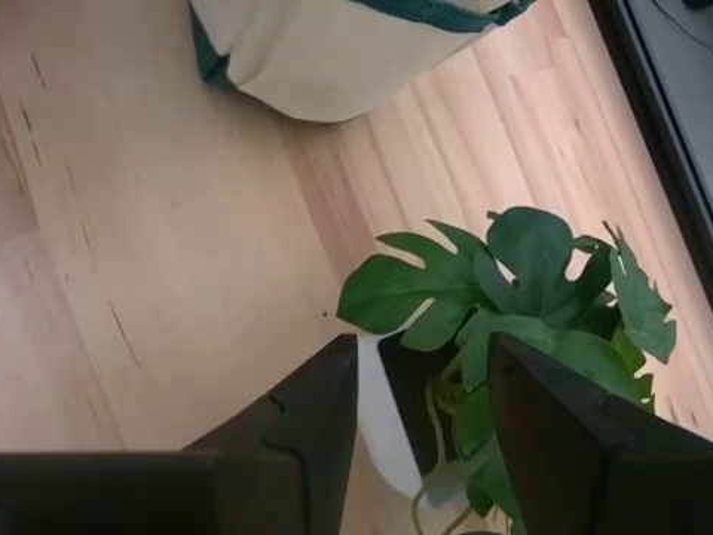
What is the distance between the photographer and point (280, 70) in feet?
0.66

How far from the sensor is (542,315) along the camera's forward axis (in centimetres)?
13.9

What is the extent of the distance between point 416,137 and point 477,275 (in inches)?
6.14

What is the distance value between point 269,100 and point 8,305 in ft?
0.44

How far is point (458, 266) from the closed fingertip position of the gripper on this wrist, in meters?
0.04

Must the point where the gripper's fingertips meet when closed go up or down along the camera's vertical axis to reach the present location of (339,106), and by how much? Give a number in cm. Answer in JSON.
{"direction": "up", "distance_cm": 9.3}

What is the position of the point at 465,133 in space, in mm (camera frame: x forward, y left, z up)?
(289, -66, 81)

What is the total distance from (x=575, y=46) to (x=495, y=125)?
0.365 feet

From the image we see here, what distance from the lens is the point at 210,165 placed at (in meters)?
0.23

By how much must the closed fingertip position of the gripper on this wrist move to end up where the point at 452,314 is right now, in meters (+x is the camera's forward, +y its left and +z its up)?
(0.028, -0.011, 0.006)

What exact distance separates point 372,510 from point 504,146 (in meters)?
0.22

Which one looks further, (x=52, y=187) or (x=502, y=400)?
(x=52, y=187)

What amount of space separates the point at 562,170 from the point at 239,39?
0.22 meters

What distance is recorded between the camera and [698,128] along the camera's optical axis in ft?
5.92

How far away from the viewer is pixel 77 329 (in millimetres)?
196

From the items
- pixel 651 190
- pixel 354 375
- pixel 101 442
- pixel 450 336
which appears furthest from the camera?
pixel 651 190

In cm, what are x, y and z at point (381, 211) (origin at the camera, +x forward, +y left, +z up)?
(25.7, -1.3, 3.0)

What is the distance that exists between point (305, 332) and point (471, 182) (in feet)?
0.44

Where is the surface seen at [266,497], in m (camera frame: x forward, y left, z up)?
(0.046, 0.008, -0.022)

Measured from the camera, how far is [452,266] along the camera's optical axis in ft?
0.47

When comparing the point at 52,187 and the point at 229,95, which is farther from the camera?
the point at 229,95

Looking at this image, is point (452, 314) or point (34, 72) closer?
point (452, 314)

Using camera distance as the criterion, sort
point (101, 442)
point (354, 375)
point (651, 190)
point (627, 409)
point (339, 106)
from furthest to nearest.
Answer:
point (651, 190)
point (339, 106)
point (101, 442)
point (354, 375)
point (627, 409)

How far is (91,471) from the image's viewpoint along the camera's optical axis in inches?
1.43

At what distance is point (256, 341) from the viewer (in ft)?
0.72

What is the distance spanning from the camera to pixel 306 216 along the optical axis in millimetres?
241

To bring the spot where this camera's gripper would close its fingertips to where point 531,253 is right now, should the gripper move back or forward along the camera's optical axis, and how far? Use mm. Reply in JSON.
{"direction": "forward", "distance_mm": 40}
